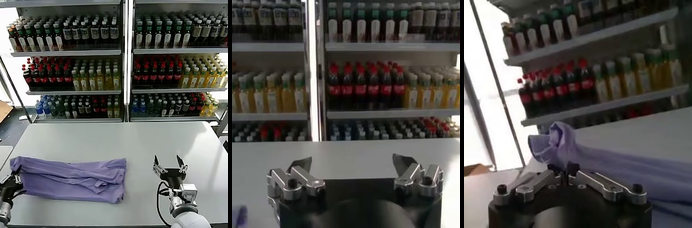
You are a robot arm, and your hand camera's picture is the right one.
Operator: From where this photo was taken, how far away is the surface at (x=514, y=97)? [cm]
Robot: 182.7 cm
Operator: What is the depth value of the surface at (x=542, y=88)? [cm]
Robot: 113.0 cm
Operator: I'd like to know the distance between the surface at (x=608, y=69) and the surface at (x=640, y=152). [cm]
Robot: 75.1 cm
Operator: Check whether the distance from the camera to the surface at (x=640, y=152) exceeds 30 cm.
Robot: yes
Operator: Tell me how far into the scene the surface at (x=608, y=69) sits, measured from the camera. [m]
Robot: 1.098 m
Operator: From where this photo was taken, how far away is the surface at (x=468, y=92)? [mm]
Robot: 1835 mm
